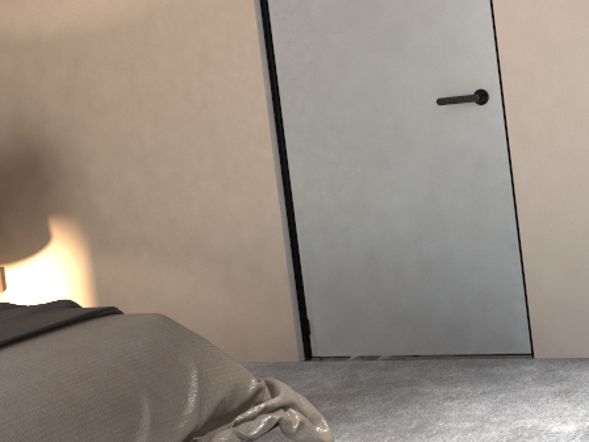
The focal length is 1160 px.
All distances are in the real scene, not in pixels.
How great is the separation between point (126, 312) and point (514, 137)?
1928 millimetres

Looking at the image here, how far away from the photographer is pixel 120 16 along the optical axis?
4909 mm

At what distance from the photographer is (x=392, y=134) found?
4.40 meters

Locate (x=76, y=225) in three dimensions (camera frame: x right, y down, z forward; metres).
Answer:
(-0.91, 0.01, 5.21)

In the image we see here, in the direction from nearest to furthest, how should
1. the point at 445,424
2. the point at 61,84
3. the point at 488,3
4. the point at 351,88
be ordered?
the point at 445,424 → the point at 488,3 → the point at 351,88 → the point at 61,84

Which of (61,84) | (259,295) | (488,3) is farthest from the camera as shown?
(61,84)

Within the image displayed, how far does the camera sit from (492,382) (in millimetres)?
3976

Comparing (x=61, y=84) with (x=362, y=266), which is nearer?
(x=362, y=266)

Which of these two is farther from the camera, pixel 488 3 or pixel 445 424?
pixel 488 3

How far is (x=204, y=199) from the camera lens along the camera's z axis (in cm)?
484

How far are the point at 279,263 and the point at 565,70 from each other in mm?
1428

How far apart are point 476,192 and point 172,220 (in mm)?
1343

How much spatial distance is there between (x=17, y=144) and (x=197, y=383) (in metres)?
2.74

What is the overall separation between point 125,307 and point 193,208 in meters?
0.57

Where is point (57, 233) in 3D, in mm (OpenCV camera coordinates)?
(-999, 42, 5269)

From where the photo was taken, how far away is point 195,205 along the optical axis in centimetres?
487

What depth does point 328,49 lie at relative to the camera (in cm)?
448

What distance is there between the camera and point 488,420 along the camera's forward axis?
11.7 ft

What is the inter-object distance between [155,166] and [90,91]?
442 millimetres

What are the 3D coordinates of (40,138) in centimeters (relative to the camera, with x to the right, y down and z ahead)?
(-107, -36, 524)

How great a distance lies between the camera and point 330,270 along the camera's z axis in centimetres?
464

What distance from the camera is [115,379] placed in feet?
8.76

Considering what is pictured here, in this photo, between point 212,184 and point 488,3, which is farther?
point 212,184
